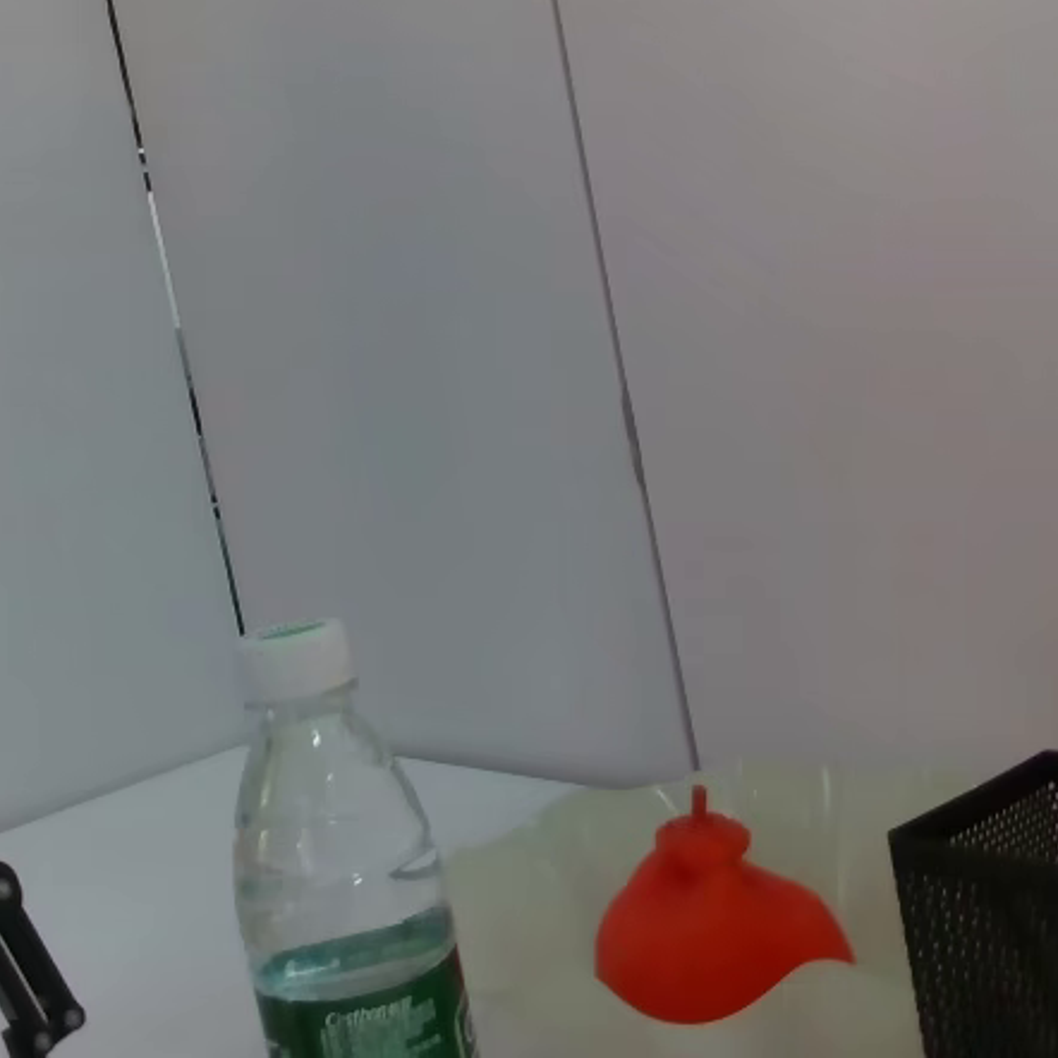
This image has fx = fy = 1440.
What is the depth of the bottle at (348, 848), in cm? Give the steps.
True span ≈ 5.6 cm
Edge pixels: (233, 870), (430, 833)
Apparent span = √((430 − 233)² + (870 − 833)²) = 200 px
Depth = focal length × true span ÷ apparent span = 1440 × 5.6 ÷ 200 = 40.3 cm
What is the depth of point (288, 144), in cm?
89.2
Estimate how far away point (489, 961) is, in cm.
51.5
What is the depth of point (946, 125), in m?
0.565
